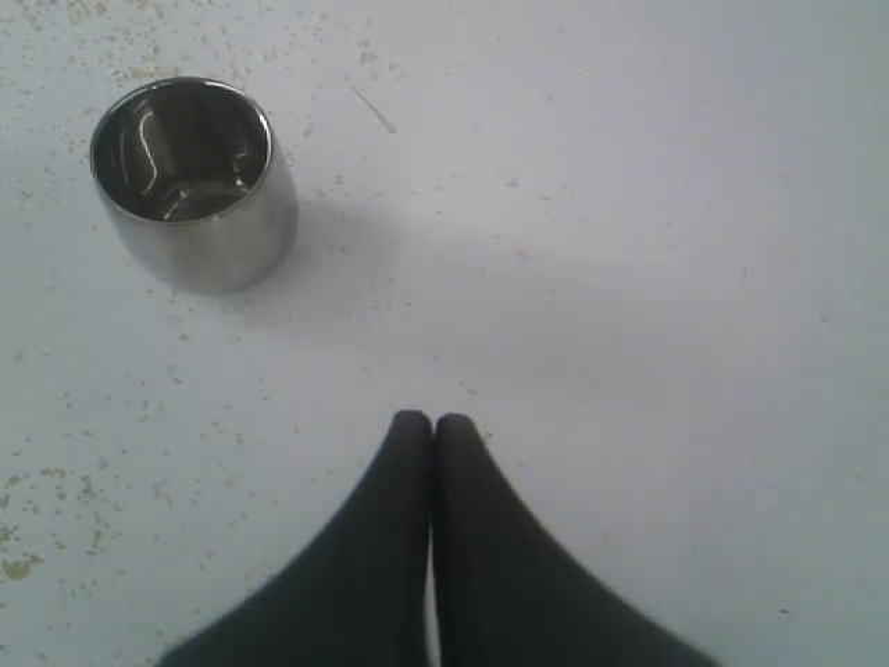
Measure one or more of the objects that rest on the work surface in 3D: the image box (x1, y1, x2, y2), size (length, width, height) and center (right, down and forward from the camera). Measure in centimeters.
silver metal cup: [90, 78, 299, 295]; [7.3, 7.0, 8.0]; [-10.5, -5.7, 30.6] cm

